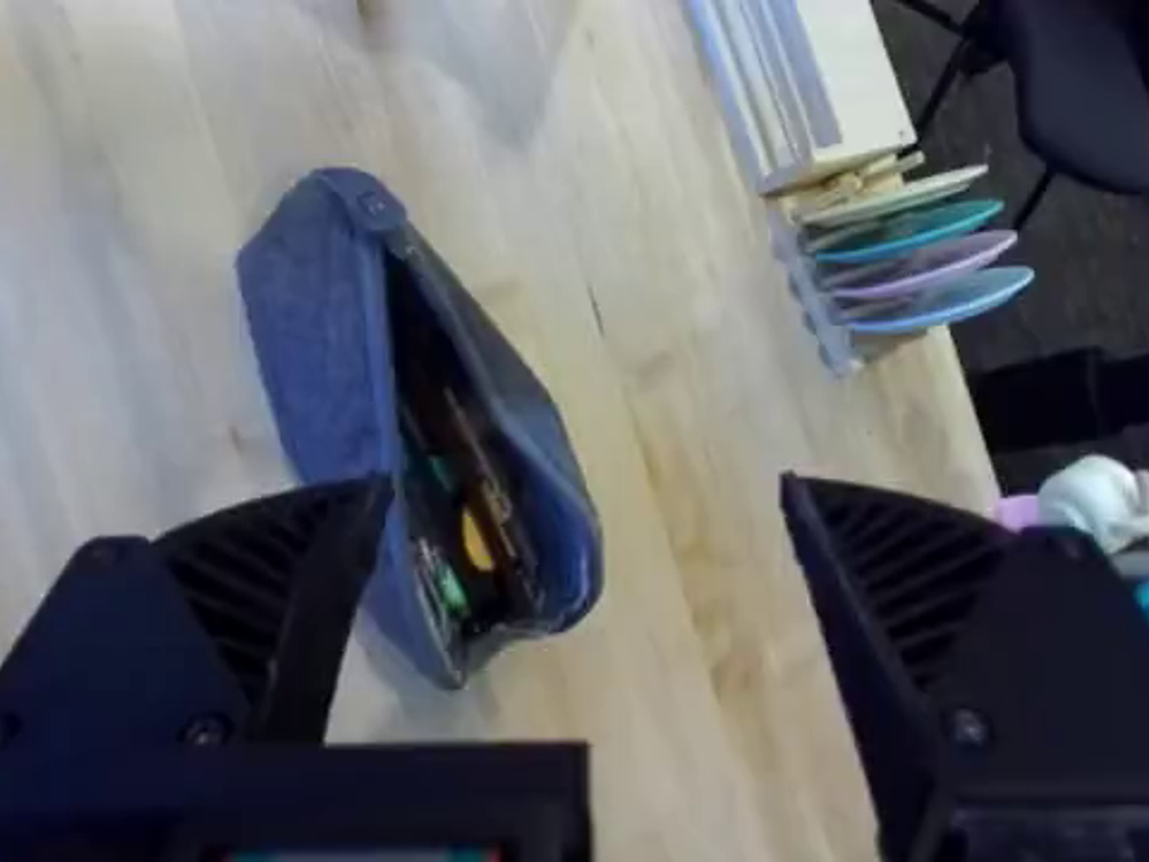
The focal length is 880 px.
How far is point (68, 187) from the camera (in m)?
0.376
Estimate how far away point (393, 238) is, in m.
0.343
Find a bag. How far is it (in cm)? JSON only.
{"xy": [345, 300], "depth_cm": 34.5}
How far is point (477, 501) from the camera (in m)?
0.418
